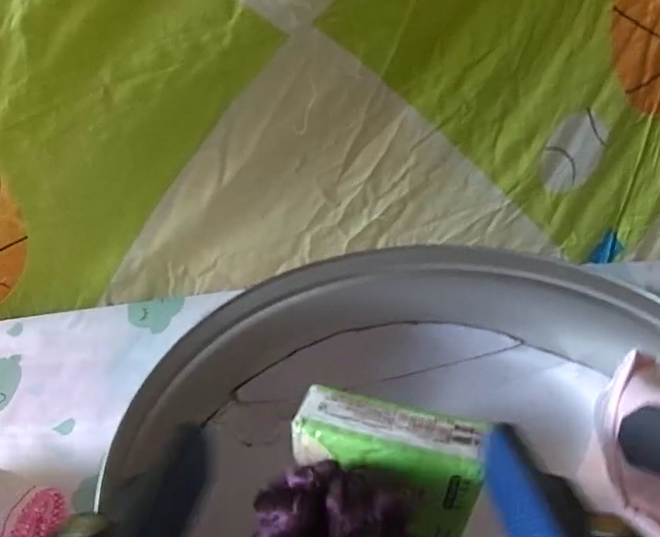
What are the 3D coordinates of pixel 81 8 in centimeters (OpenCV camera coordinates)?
(-12.9, -13.8, 19.6)

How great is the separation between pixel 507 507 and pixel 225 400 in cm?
15.4

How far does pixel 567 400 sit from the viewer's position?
9.00 inches

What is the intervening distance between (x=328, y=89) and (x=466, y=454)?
22.2cm

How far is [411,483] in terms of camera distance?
0.482ft

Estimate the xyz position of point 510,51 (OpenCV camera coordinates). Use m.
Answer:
(0.122, -0.152, 0.286)

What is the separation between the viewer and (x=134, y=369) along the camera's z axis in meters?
0.257

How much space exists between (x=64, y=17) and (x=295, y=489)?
0.246m

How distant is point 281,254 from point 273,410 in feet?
0.455

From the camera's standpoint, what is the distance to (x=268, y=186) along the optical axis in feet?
1.004

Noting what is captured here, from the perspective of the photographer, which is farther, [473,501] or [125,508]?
[473,501]

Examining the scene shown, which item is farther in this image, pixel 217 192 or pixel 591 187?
pixel 591 187

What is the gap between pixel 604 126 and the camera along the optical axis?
1.043 ft

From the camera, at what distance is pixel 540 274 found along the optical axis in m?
0.244

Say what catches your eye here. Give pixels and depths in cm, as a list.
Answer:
- green tissue pack (398, 455): 14.5 cm
- round metal tin (173, 393): 17.5 cm

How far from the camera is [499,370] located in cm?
25.3

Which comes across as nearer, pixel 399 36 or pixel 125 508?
pixel 125 508

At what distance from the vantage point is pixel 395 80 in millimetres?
285
